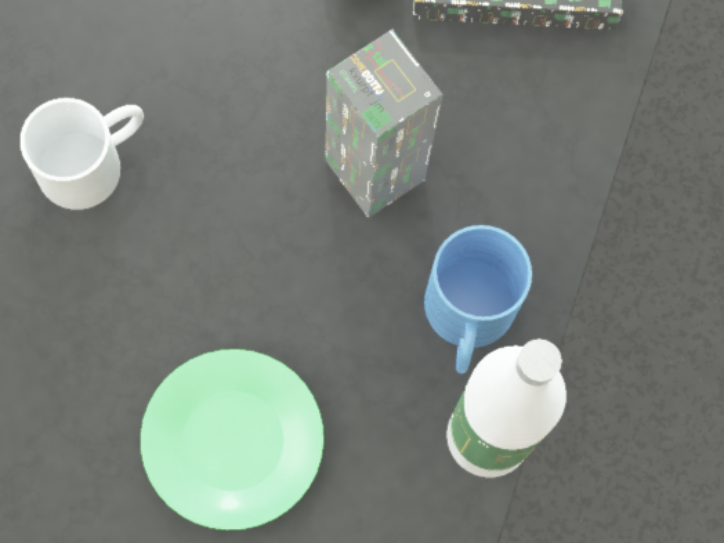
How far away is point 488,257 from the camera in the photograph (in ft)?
4.268

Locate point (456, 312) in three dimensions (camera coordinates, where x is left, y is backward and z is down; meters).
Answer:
(-0.081, -1.209, 0.035)

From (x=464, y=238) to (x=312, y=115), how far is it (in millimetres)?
215

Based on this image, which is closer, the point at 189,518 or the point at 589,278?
the point at 189,518

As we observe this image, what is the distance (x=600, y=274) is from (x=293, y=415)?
113.8 centimetres

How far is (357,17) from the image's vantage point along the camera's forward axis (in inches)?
54.87

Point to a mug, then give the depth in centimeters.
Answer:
(477, 288), 131.4 centimeters

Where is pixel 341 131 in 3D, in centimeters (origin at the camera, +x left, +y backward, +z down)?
(1.7, -123.1, -12.1)

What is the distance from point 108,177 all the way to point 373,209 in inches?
9.66

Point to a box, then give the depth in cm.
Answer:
(380, 122), 114.7 cm

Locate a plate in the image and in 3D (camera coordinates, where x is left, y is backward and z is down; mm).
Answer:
(231, 440), at (117, -1266, 151)

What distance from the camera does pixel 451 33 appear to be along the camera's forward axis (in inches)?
54.79

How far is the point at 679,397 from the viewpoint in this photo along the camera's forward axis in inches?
88.63

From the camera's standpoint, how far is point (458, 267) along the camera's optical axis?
1.319m

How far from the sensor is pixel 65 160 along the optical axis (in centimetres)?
133.7

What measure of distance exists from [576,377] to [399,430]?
1025 millimetres

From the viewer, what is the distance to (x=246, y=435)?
1.267 meters

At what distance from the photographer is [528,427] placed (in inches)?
42.33

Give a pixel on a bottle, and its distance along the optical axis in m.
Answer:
(507, 408), 1.061 m
